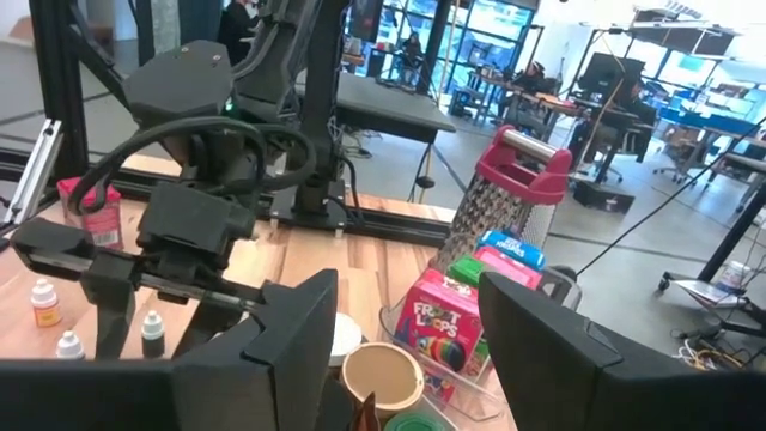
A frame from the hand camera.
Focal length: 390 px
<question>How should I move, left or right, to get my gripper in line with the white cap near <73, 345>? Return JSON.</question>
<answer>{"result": "left"}</answer>
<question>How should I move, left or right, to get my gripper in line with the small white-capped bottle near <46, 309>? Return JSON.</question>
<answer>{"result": "left"}</answer>
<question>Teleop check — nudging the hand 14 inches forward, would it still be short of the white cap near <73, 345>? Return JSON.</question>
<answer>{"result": false}</answer>
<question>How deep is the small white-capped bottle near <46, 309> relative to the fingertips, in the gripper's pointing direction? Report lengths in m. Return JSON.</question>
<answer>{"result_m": 0.210}</answer>
